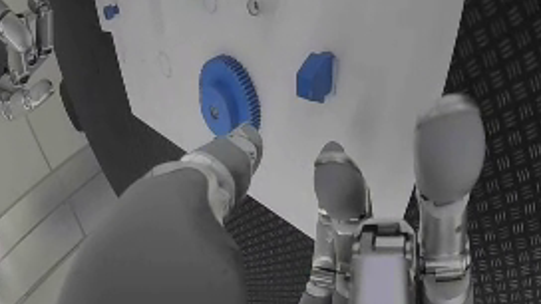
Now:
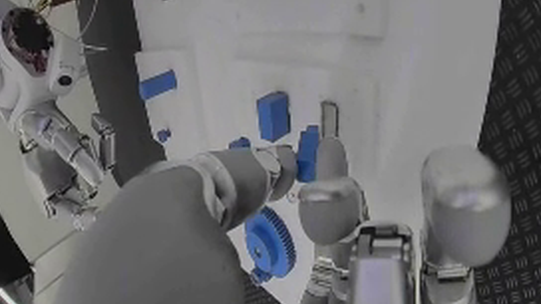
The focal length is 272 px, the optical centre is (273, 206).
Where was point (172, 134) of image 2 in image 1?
[120, 10]
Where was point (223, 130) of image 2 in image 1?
out of view
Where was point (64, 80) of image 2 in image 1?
out of view
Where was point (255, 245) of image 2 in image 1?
[212, 103]
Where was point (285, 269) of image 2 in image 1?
[247, 125]
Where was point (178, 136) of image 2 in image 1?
[125, 9]
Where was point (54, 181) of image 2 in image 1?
out of view
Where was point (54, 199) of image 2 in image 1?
out of view
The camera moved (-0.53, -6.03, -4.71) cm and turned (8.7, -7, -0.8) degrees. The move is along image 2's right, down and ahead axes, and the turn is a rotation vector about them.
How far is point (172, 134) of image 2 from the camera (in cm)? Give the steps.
In image 1: (120, 10)
Lens distortion: too large to triangulate
Depth by eye ≈ 32.8 cm
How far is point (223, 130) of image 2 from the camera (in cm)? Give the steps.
In image 1: out of view, so can't triangulate
Depth by eye ≈ 24.1 cm
